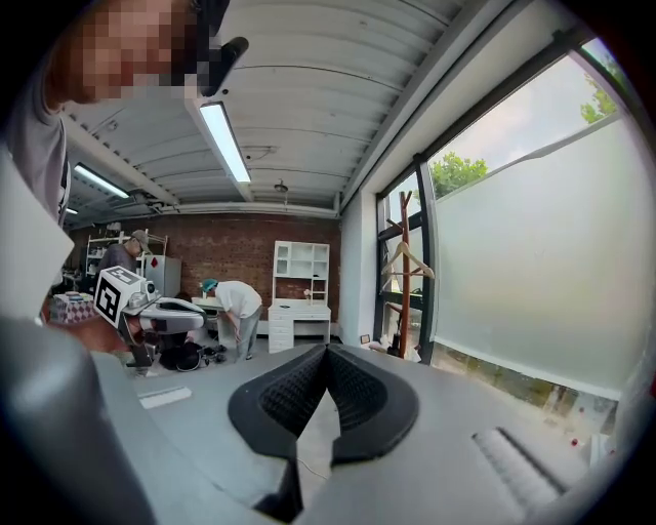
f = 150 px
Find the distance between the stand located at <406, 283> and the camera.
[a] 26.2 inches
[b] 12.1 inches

a

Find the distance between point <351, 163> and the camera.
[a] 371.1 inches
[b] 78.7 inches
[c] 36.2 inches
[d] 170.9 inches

b

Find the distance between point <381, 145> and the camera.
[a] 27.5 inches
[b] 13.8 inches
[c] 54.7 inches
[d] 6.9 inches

c

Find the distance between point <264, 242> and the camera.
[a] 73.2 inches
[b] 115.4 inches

b

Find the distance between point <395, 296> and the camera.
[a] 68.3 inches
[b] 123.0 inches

a

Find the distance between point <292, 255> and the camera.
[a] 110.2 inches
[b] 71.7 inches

a

